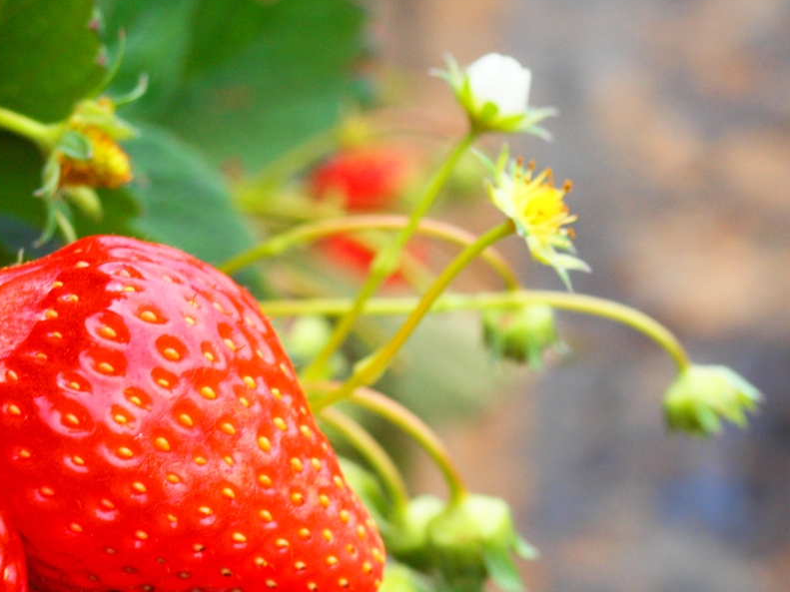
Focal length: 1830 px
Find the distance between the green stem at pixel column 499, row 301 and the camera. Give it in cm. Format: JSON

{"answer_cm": 19.6}

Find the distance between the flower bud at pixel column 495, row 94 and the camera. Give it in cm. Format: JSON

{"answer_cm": 17.6}

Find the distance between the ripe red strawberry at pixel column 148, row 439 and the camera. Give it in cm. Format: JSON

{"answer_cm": 15.6}

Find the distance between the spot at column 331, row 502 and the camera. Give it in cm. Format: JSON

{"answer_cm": 16.6}

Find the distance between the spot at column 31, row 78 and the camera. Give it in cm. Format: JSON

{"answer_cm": 18.9}

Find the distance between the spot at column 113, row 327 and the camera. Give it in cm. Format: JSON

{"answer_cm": 15.7}

